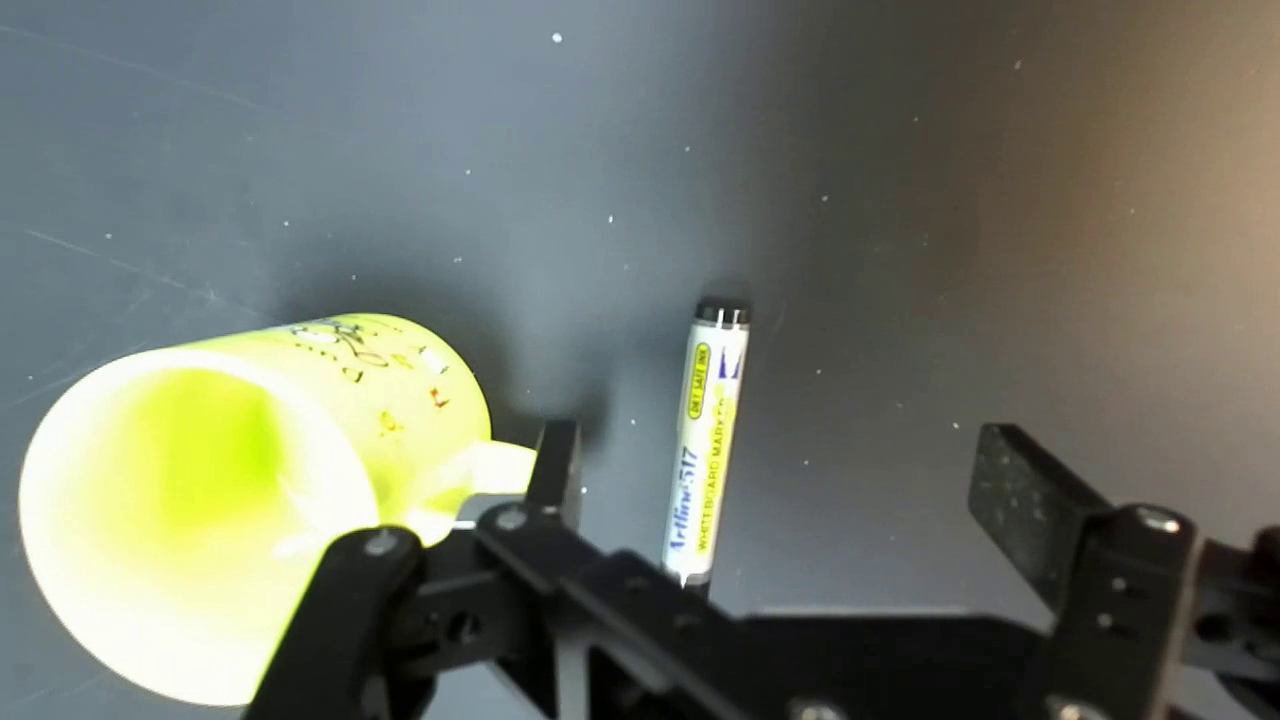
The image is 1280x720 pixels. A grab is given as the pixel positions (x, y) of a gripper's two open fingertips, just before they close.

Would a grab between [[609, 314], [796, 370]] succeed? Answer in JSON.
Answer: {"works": false, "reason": "slips"}

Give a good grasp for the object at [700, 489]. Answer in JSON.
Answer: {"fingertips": [[643, 446], [764, 461]]}

